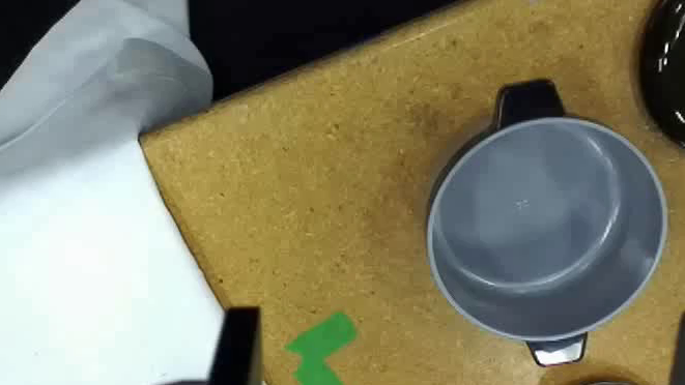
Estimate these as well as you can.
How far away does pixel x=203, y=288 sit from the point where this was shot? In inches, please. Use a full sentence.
The distance between the lens and pixel x=203, y=288 is 19.0 inches.
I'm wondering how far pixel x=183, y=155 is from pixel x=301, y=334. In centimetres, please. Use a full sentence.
The Euclidean distance from pixel x=301, y=334 to pixel x=183, y=155 measures 13.9 centimetres.
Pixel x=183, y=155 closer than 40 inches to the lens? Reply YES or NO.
YES.
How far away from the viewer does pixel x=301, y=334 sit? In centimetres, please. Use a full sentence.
The camera sees pixel x=301, y=334 at a depth of 49.5 centimetres.
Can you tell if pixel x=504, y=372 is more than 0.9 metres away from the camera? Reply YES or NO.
NO.
